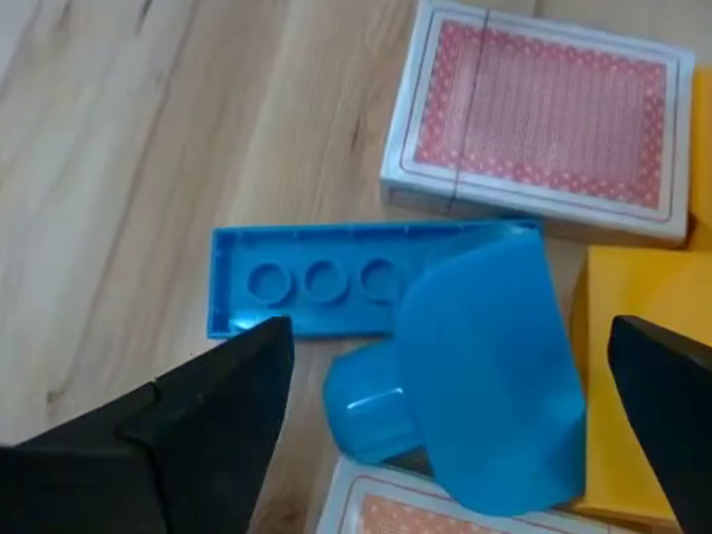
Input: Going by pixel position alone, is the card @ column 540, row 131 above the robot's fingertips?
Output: yes
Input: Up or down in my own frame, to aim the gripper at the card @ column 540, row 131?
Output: up
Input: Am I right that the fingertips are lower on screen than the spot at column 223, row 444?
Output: no
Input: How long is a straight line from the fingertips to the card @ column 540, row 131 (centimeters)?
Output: 7.8
